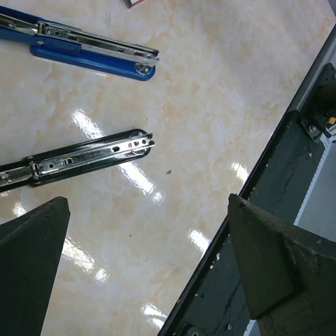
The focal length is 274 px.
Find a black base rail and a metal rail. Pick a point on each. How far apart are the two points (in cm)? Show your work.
Black base rail: pixel (281, 168), depth ≈ 48.4 cm
Metal rail: pixel (85, 156), depth ≈ 28.2 cm
Gap across the image ≈ 30.4 cm
Depth gap = 48.4 − 28.2 = 20.2 cm
Straight-line distance = √(gap across the image² + depth gap²) = √(30.4² + 20.2²) = 36.5 cm
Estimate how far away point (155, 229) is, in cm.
35.0
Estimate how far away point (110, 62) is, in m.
0.33
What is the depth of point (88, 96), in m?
0.32
